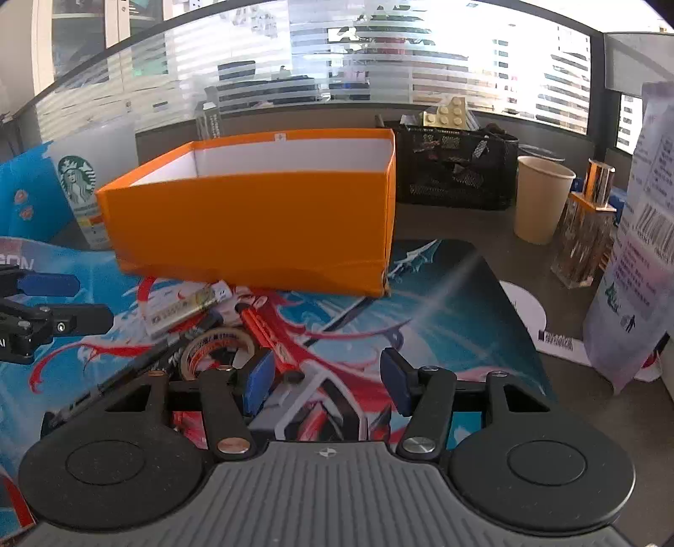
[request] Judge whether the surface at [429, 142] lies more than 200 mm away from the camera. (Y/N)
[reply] Y
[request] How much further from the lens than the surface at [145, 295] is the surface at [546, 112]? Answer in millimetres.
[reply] 103
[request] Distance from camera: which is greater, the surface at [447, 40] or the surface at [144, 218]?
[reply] surface at [447, 40]
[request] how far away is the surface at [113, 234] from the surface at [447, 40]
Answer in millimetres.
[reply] 530
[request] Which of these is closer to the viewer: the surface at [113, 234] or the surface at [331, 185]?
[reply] surface at [331, 185]
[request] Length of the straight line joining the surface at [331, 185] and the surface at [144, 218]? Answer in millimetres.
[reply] 176
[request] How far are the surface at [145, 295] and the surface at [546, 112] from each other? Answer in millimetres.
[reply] 636
